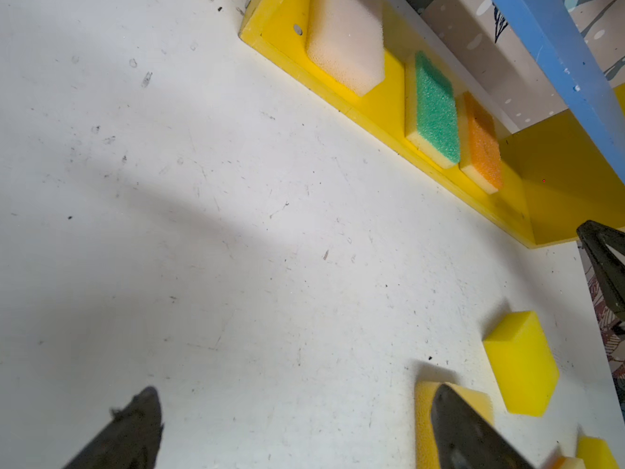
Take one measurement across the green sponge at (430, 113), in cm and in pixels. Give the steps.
Real span ≈ 12.1 cm
Edge pixels: (425, 56), (435, 162)
Span in the image = √((435 − 425)² + (162 − 56)²) = 106 px
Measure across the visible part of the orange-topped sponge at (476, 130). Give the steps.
Real span ≈ 11.9 cm
Edge pixels: (474, 98), (482, 189)
Span in the image = √((482 − 474)² + (189 − 98)²) = 91 px
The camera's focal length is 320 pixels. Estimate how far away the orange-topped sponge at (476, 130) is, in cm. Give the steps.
Distance from the camera = focal length × real span / span in the image = 320 × 11.9 / 91 = 41.8 cm
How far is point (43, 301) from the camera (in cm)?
13.3
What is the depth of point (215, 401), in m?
0.163
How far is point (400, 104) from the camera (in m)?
0.345
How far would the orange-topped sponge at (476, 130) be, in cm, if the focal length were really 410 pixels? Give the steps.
Distance from the camera = focal length × real span / span in the image = 410 × 11.9 / 91 = 53.6 cm
